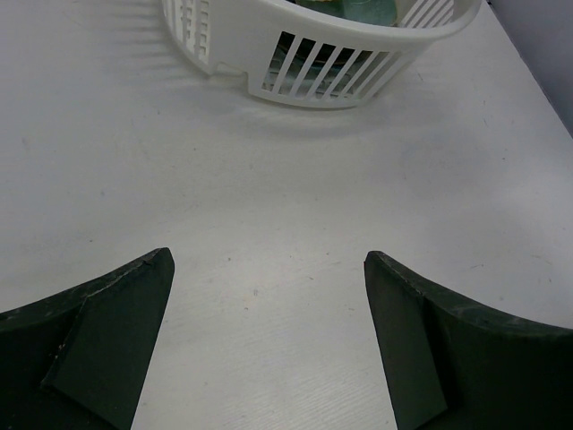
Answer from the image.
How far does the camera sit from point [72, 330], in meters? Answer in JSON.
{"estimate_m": 0.081}
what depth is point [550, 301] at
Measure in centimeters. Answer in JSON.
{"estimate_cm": 47.7}
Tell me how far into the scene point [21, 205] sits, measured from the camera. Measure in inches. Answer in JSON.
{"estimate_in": 13.4}
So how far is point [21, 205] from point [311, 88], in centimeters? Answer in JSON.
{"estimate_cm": 33.8}
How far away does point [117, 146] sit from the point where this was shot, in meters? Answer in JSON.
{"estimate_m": 0.389}
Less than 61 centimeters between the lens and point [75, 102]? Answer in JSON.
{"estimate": true}
